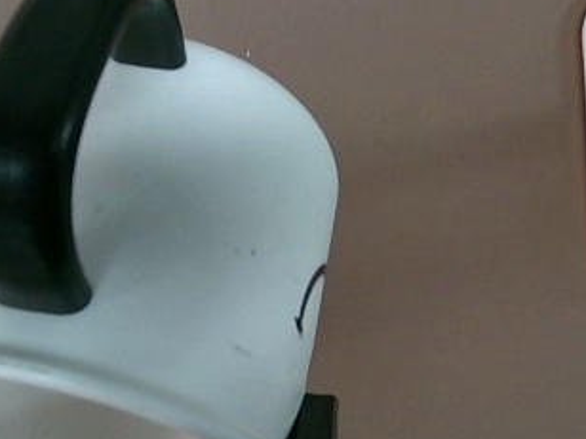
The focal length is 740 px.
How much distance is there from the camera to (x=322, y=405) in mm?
158

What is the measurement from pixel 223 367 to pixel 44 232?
1.63 inches

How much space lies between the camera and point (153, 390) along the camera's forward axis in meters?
0.122

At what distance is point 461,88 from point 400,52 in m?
0.048

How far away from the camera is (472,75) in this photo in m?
0.466

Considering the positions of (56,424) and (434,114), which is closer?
(56,424)

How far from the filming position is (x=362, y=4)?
1.447ft

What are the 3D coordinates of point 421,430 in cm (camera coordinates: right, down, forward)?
(9.0, 14.6, 52.0)

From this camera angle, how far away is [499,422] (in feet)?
1.747

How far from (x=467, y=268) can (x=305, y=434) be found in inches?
14.66

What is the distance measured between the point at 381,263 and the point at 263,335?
0.349m

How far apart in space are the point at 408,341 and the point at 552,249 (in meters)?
0.120

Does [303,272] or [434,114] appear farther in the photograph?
[434,114]

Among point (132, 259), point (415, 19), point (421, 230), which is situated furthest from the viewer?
point (421, 230)

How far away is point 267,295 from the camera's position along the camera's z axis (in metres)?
0.145

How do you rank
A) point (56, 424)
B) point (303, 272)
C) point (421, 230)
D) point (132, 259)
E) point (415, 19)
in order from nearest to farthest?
1. point (132, 259)
2. point (303, 272)
3. point (56, 424)
4. point (415, 19)
5. point (421, 230)

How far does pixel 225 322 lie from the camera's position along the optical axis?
0.136m

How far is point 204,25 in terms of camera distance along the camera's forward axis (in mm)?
426

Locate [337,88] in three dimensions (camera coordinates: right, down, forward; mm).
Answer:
(28, -81, 450)

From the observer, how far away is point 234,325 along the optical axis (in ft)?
0.447

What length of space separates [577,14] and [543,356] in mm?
241

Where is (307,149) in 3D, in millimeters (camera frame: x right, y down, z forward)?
(4, -17, 171)

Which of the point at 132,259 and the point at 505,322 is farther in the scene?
the point at 505,322
